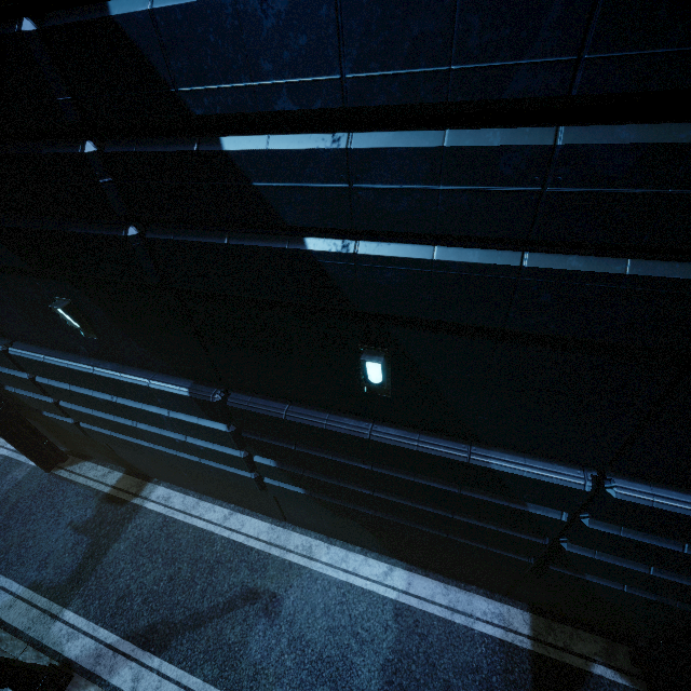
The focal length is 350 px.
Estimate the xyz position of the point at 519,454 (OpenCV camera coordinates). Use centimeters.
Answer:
(252, 157, 498)

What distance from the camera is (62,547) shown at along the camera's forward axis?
10.3m

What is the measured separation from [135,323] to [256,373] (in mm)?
2271

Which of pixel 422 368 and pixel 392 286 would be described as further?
pixel 422 368

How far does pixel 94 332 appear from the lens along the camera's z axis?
257 inches

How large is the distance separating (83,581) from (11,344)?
6.73m

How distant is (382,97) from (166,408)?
6911 mm

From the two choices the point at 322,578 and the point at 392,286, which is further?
the point at 322,578

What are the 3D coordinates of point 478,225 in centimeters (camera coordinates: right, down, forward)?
(110, -99, 286)

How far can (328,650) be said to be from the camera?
26.4 feet

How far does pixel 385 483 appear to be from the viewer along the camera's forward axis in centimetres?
625

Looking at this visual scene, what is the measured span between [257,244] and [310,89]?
1555 mm

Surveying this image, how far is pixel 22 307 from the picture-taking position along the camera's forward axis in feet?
22.3

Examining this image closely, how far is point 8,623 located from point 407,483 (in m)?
11.4

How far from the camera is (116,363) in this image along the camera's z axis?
727 cm

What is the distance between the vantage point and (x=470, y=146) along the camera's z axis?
2520 millimetres

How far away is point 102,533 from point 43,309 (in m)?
7.72

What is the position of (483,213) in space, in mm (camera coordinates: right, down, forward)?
(1110, -1066, 2785)

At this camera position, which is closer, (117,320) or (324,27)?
(324,27)

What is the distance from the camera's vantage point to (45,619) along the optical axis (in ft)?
29.5

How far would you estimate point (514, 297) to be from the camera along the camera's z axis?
3.17 metres

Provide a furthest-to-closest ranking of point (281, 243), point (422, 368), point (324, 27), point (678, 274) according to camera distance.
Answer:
point (422, 368)
point (281, 243)
point (678, 274)
point (324, 27)

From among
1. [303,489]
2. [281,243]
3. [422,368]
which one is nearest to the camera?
[281,243]
